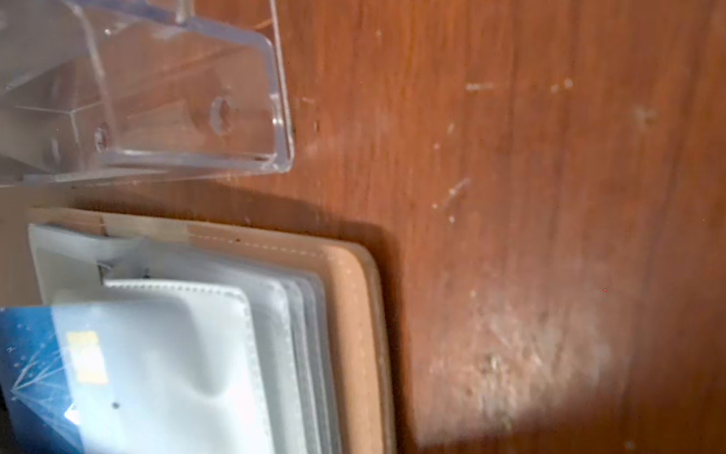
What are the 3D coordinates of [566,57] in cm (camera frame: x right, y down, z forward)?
(2.4, -1.9, 6.4)

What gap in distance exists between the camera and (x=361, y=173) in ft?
0.302

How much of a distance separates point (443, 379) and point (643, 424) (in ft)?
0.100

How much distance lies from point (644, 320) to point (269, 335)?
0.196ft

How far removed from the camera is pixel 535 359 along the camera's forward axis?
0.246ft

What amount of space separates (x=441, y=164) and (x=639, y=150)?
0.092ft

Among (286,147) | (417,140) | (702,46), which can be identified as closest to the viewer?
(702,46)

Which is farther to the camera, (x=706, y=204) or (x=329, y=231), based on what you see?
(x=329, y=231)

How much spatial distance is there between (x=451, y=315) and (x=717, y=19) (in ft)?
0.165

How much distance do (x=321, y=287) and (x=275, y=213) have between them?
22 millimetres

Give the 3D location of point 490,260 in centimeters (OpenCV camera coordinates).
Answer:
(1.8, 0.4, 7.7)

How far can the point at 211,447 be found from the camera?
10.9cm

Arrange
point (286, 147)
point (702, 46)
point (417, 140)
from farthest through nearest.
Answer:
point (286, 147) > point (417, 140) > point (702, 46)

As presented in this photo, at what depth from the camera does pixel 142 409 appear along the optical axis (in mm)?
113

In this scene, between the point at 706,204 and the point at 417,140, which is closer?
the point at 706,204

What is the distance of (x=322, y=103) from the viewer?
0.095 meters

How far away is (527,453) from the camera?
0.079m

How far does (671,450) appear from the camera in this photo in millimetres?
64

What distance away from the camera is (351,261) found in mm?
92

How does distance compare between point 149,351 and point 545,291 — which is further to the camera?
point 149,351

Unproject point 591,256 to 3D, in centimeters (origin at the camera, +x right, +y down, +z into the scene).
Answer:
(2.8, 0.3, 6.6)

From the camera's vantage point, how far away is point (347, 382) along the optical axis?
9.4 cm

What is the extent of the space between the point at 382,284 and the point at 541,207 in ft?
0.107
